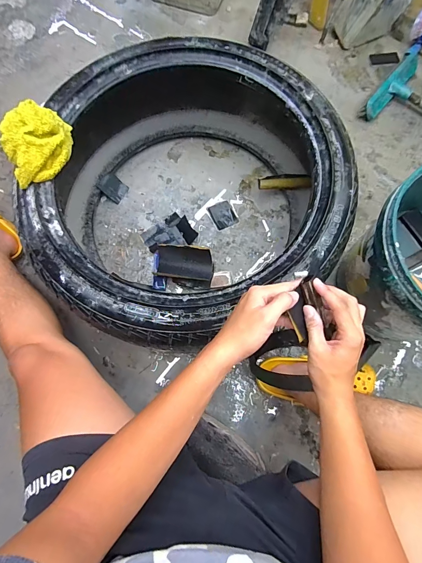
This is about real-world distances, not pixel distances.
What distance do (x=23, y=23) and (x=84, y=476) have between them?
1380 mm

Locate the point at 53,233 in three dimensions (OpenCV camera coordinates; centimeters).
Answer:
(-28.5, -8.8, 57.2)

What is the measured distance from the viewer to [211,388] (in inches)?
13.85

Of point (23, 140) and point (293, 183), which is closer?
point (23, 140)

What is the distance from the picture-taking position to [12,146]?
0.569 metres

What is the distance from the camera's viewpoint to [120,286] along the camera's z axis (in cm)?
55.2

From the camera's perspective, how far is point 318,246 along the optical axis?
555 millimetres

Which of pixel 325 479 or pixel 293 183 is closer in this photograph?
pixel 325 479

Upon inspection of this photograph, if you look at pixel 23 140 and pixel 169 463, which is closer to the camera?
pixel 169 463

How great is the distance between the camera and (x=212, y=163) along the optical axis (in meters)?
0.905

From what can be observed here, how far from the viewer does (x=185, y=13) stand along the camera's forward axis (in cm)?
106.0

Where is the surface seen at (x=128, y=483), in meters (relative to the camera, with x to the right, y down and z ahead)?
(-0.081, 0.198, 0.309)

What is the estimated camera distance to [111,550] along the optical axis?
326 mm

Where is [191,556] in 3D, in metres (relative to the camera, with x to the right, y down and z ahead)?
(-0.020, 0.268, 0.309)

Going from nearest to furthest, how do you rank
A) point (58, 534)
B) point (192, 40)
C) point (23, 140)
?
point (58, 534) → point (23, 140) → point (192, 40)

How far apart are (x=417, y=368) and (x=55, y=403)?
29.94 inches

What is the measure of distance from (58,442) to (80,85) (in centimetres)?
67.5

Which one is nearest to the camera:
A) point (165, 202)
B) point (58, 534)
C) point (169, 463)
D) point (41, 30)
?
point (58, 534)

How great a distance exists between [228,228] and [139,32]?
765 millimetres

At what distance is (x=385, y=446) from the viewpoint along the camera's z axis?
0.433 m

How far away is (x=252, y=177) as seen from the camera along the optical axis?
884 mm

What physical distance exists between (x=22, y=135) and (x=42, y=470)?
1.757 feet

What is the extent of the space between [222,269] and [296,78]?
0.447 metres
